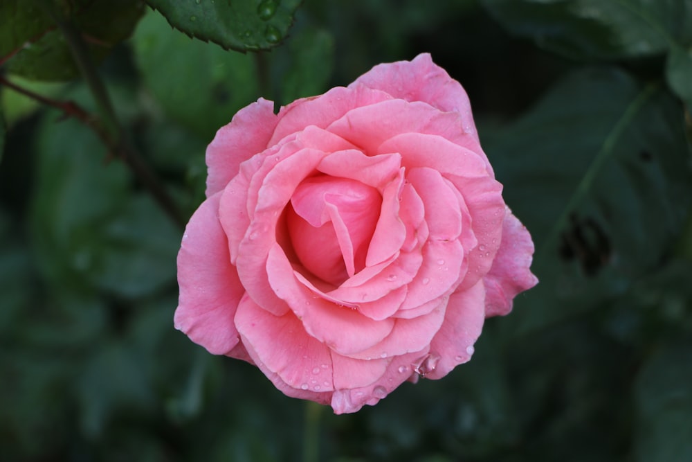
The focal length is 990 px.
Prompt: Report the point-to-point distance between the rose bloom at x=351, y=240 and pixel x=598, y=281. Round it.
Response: 12 cm

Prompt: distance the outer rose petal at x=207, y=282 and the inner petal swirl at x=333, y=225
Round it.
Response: 4 cm

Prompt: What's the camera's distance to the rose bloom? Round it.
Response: 26 cm

